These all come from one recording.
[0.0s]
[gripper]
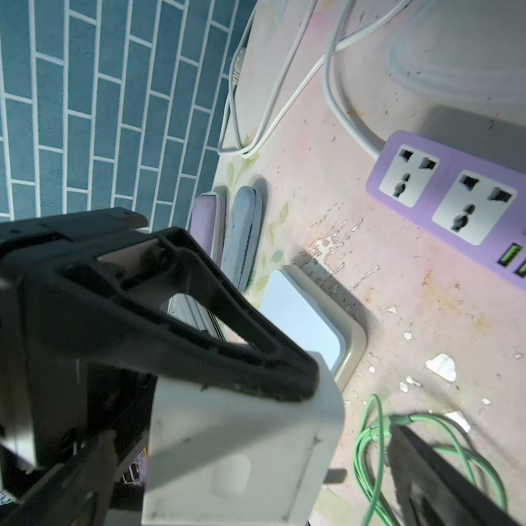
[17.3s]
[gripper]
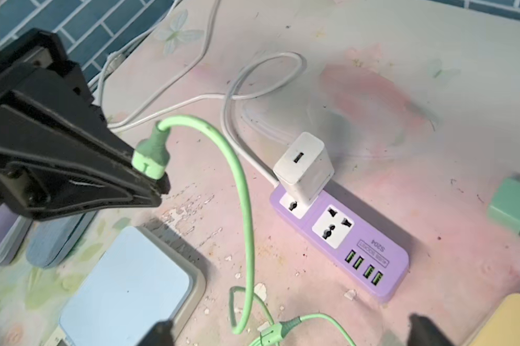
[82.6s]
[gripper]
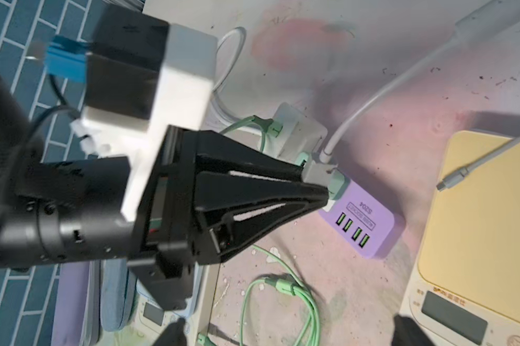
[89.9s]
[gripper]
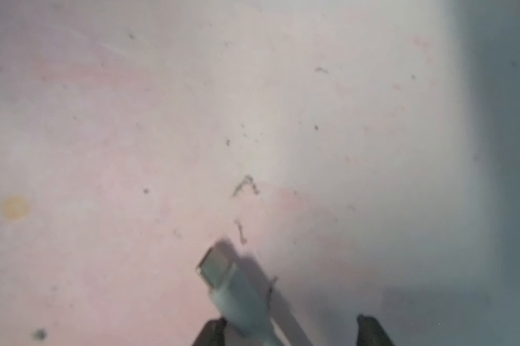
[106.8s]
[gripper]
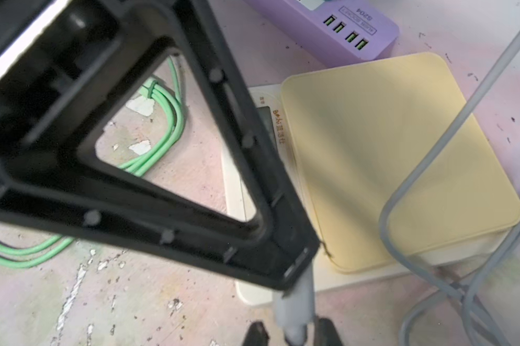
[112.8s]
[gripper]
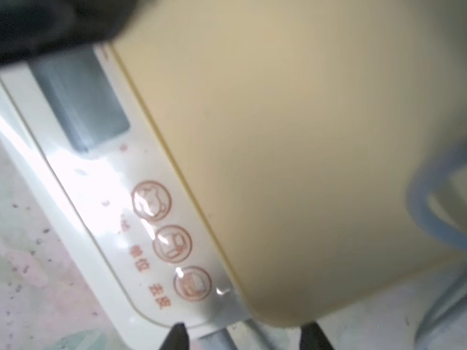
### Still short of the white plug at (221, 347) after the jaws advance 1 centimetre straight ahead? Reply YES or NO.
YES

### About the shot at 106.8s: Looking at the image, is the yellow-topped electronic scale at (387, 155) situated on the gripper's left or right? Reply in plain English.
I'm going with right.

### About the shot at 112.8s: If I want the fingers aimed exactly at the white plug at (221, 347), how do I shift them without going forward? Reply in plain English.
The offset is 0.8 centimetres left and 4.1 centimetres down.

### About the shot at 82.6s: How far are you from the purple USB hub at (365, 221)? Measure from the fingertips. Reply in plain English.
Approximately 26.1 centimetres.

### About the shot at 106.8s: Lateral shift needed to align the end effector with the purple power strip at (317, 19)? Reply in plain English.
My estimate is 2.7 centimetres right.

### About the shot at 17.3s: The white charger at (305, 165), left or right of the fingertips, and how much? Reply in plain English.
2.2 centimetres right, more or less.

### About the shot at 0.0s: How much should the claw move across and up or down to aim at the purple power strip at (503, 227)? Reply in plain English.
14.4 centimetres right and 3.5 centimetres up should do it.

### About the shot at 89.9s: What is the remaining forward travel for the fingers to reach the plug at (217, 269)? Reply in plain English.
Approx. 0.9 centimetres.

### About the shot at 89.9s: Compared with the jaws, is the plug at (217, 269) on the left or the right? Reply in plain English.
Should be left.

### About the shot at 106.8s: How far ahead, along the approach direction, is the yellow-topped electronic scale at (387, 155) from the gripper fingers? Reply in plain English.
Approximately 12.8 centimetres.

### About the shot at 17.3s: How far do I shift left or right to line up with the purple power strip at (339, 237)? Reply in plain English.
5.8 centimetres right, more or less.

